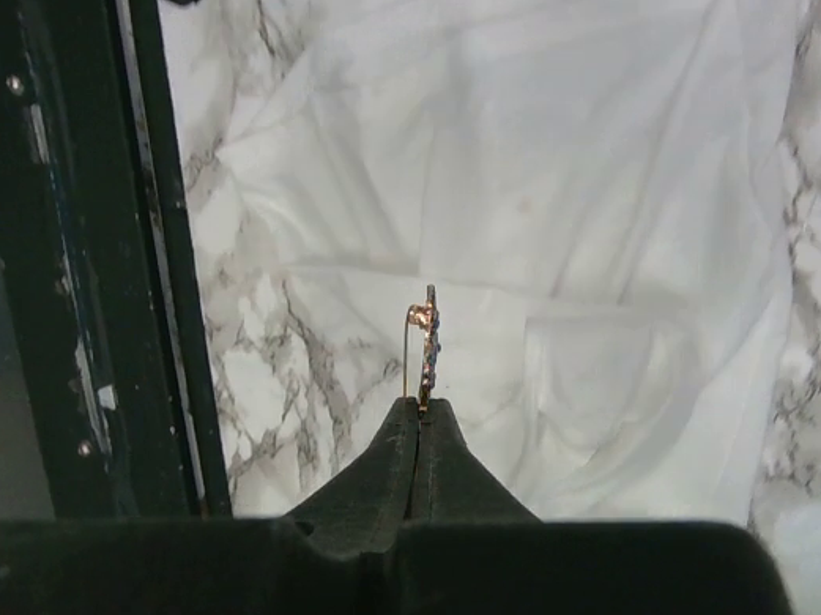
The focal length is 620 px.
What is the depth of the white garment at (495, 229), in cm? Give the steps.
True span: about 26.0 cm
Edge pixels: (266, 224), (780, 236)
Span in the image = sqrt((780 - 266)^2 + (236 - 224)^2) = 514 px
Depth = focal length * true span / span in the image = 620 * 26.0 / 514 = 31.4 cm
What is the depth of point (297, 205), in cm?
34.1
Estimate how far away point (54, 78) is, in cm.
37.7
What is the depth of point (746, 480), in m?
0.29
